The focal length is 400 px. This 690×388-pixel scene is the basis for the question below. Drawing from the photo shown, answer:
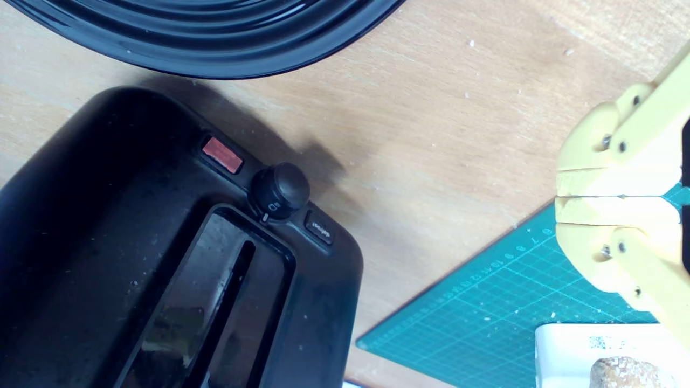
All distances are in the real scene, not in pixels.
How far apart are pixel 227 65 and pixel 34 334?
169 millimetres

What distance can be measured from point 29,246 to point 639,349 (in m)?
0.461

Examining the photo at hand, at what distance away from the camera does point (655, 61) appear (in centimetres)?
20.9

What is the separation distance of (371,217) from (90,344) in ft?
0.756

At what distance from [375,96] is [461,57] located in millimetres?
57

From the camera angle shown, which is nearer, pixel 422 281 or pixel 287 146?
pixel 287 146

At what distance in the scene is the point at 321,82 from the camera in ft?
0.866

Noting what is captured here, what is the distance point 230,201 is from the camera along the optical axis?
0.248m

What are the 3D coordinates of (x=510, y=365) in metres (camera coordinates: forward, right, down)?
(0.489, 0.213, 0.198)

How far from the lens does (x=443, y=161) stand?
0.289 m

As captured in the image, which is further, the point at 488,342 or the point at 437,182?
the point at 488,342

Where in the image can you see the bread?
(625, 373)

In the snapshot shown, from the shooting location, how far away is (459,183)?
30.1cm

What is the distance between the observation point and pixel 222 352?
8.23 inches

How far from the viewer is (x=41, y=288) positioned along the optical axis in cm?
17.0

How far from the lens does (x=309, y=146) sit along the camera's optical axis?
1.006ft

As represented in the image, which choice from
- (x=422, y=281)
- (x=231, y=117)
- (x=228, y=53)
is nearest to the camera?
(x=228, y=53)

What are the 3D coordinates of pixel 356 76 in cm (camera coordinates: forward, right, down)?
(25.5, 1.4, -7.9)
